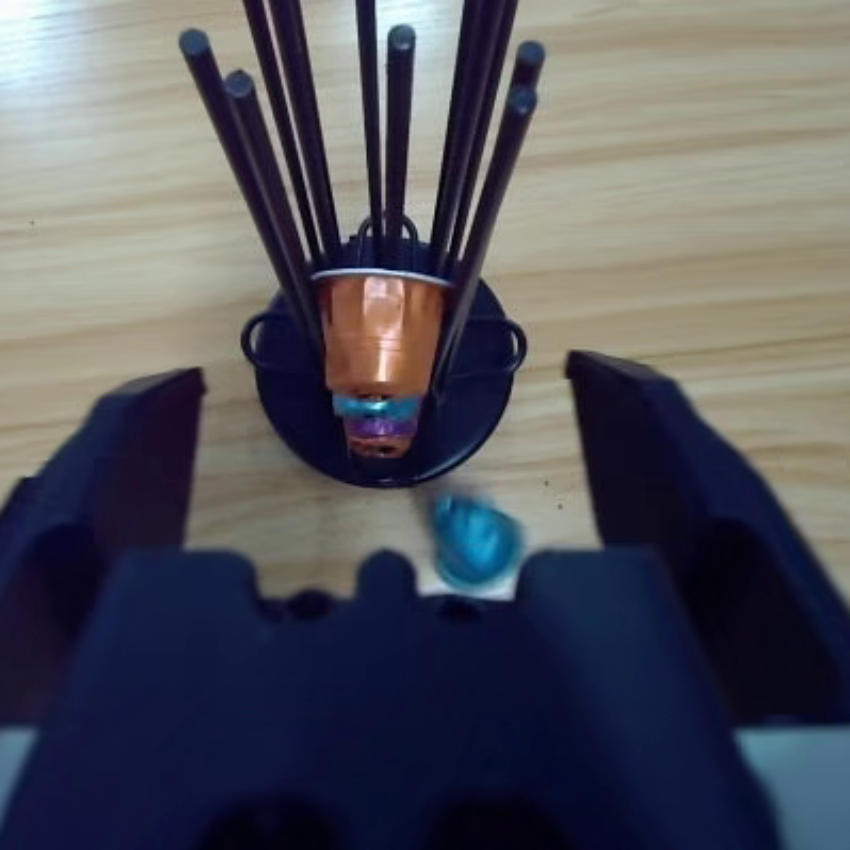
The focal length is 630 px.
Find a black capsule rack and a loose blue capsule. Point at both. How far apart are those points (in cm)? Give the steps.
Black capsule rack: at (478, 403), depth: about 26.5 cm
Loose blue capsule: at (471, 540), depth: about 24.5 cm
Difference across the image: about 5.3 cm
Depth difference = 26.5 - 24.5 = 2.0 cm
Distance = sqrt(difference across the image^2 + depth difference^2) = sqrt(5.3^2 + 2.0^2) = 5.7 cm
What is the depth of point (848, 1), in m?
0.315
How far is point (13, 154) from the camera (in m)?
0.295
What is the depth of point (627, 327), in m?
0.278
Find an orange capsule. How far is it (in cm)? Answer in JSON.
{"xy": [386, 333], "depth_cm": 13.9}
